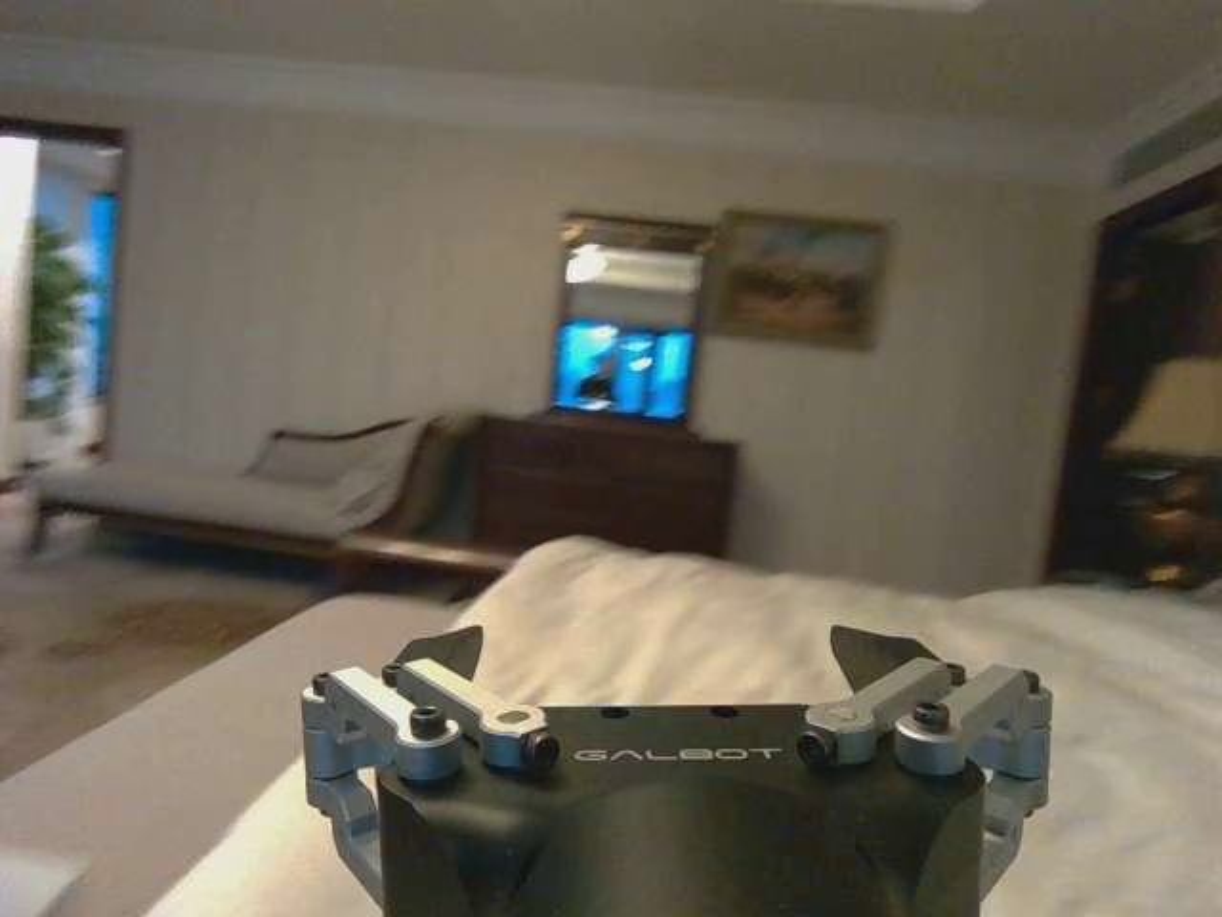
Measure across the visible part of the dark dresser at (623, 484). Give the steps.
Physical size: about 112.2 cm
Edges: (478, 479), (734, 489)
Apparent size = sqrt((734 - 478)^2 + (489 - 479)^2) = 256 px
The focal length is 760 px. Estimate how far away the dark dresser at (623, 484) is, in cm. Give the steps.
Depth = focal length * physical size / apparent size = 760 * 112.2 / 256 = 333.1 cm
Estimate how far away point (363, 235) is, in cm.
379.8
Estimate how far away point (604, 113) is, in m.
3.671
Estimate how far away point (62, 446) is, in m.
5.013
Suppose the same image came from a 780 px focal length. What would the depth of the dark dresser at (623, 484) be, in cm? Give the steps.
Depth = focal length * physical size / apparent size = 780 * 112.2 / 256 = 341.9 cm
